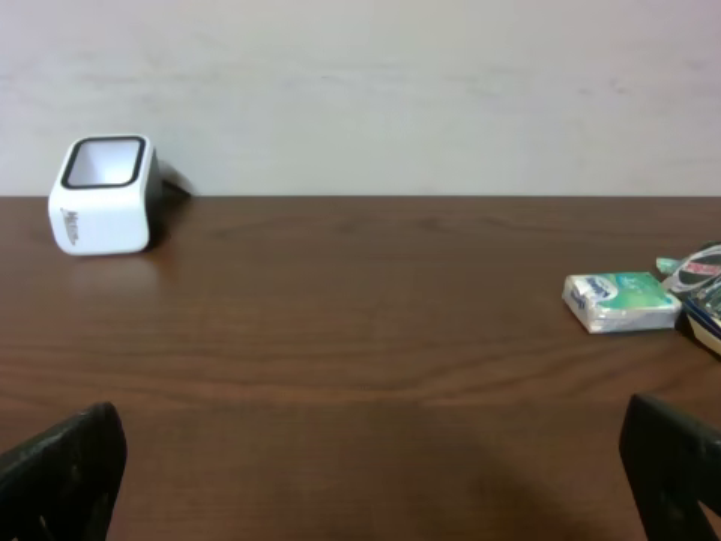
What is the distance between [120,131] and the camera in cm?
57.3

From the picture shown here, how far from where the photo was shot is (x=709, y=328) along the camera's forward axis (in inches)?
13.99

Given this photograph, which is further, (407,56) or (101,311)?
(407,56)

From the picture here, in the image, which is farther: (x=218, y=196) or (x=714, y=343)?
(x=218, y=196)

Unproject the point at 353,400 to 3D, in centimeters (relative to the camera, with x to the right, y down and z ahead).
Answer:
(-0.4, 8.7, 32.7)

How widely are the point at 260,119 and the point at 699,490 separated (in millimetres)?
566

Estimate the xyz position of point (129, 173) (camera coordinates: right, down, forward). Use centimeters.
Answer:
(-23.1, -9.7, 48.8)

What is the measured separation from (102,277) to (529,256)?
413mm

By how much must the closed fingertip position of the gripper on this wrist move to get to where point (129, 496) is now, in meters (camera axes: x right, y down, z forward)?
(-0.126, 0.089, 0.171)

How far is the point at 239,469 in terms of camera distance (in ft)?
0.923

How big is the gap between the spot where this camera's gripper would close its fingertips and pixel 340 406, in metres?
0.234

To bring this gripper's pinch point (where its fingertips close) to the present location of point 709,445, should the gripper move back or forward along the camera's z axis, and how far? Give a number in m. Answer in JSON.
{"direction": "back", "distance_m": 0.025}

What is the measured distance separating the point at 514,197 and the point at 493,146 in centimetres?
7.1

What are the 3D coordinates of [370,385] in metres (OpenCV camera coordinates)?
(0.007, 0.079, 0.338)

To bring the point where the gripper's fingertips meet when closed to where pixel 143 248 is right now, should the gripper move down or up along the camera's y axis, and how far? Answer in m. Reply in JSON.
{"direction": "up", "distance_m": 0.056}

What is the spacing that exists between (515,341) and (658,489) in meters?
0.303

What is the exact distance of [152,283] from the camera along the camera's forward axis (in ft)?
1.468

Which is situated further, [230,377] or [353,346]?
[353,346]

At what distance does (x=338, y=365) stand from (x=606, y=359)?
0.199 m

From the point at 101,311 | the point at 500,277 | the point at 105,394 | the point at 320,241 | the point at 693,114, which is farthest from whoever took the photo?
the point at 693,114

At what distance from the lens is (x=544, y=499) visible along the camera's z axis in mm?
264

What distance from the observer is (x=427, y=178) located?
0.615 meters

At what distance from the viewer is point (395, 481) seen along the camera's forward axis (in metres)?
0.274

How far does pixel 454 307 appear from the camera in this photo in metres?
0.417

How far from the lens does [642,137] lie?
0.597 meters

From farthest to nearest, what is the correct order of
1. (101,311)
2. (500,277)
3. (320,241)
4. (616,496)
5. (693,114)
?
1. (693,114)
2. (320,241)
3. (500,277)
4. (101,311)
5. (616,496)

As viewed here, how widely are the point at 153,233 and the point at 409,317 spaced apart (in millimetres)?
291
